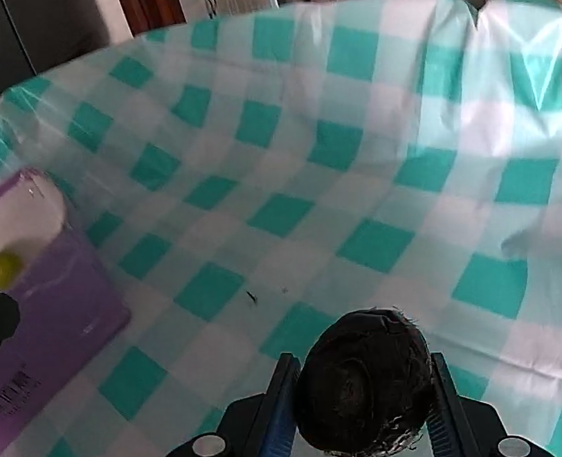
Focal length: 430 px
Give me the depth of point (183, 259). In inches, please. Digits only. 17.3
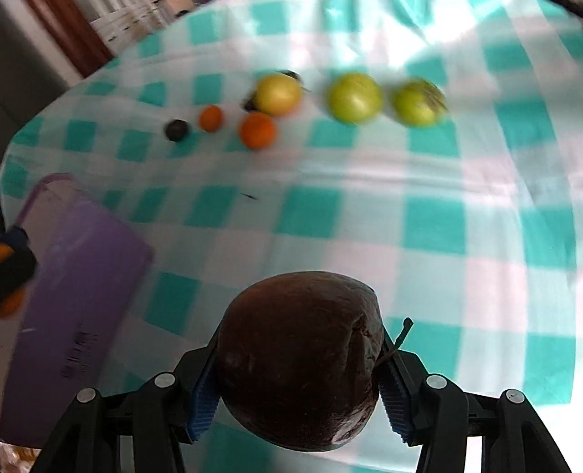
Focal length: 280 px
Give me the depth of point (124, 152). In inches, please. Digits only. 16.0
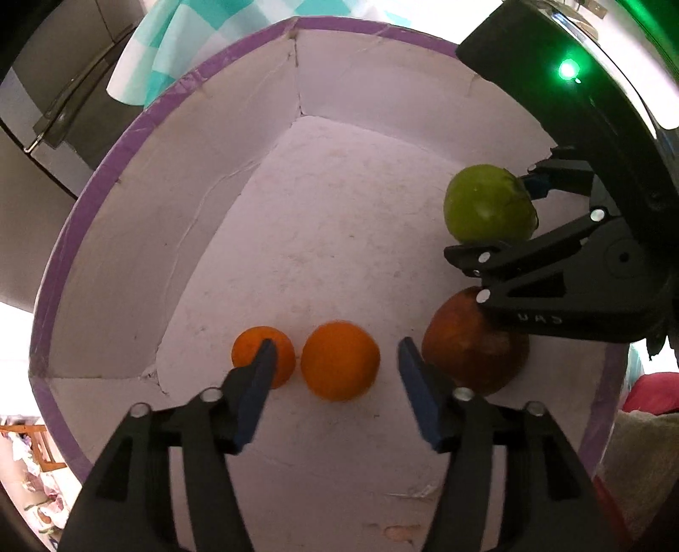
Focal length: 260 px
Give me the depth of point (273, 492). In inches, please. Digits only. 4.8
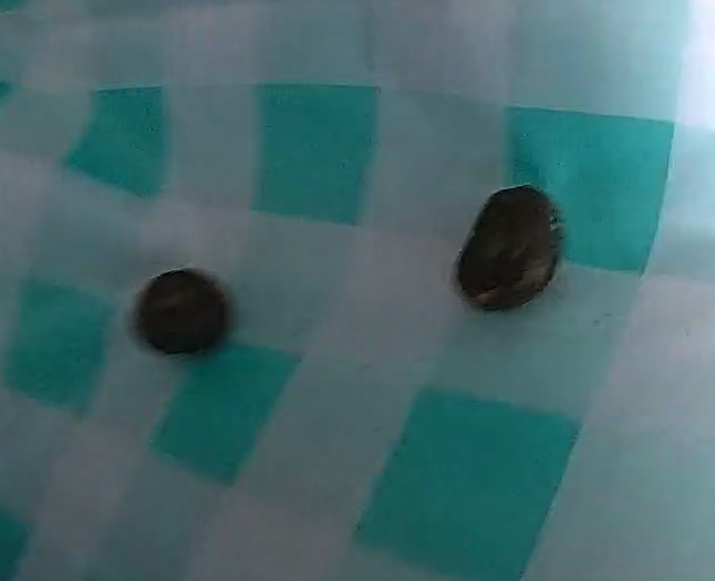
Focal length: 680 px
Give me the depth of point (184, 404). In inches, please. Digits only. 10.9
